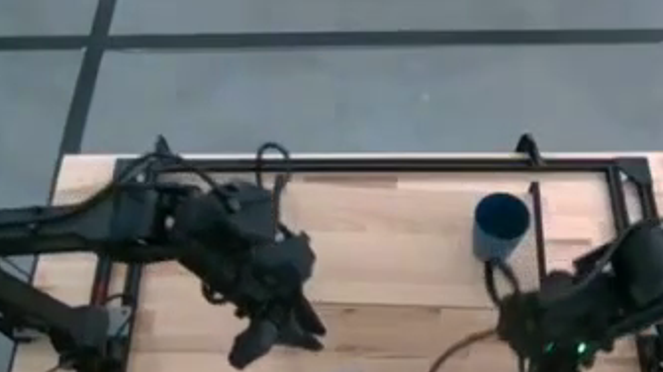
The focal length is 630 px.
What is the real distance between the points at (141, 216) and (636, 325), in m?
0.47
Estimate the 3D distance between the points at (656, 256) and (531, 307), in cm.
11.3
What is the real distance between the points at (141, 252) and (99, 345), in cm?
37.8
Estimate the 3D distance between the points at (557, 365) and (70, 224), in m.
0.53
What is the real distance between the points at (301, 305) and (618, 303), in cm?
34.6
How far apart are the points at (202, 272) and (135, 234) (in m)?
0.09
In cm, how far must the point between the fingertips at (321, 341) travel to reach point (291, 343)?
4.0
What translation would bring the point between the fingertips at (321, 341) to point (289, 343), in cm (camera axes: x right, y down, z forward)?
-3.4, -0.1, -2.5
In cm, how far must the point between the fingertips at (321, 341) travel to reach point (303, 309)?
4.4
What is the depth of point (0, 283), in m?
0.76
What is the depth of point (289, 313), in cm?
68.1
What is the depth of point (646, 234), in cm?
54.5
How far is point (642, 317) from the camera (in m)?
0.54
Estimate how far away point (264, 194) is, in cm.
62.6
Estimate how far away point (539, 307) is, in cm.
56.1
